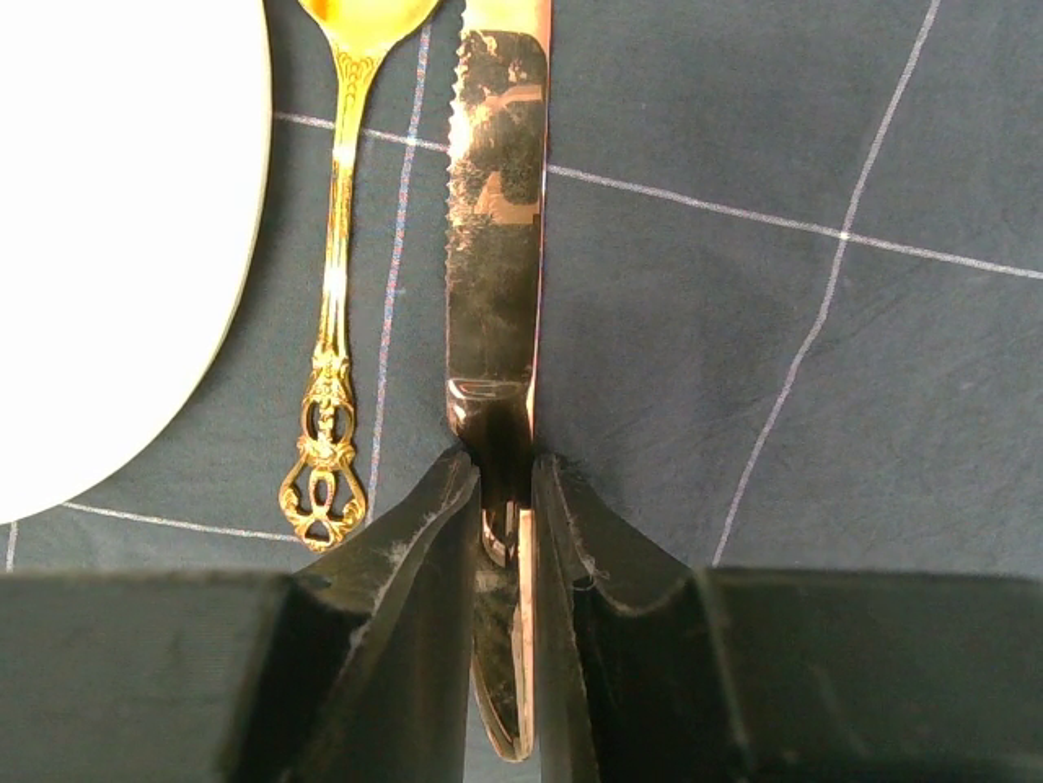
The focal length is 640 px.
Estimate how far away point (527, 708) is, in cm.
16.8
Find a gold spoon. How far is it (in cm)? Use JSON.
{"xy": [364, 31], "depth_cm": 11.4}
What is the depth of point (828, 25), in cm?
11.4
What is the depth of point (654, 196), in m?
0.126
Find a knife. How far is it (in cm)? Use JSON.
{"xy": [497, 123], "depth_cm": 12.0}
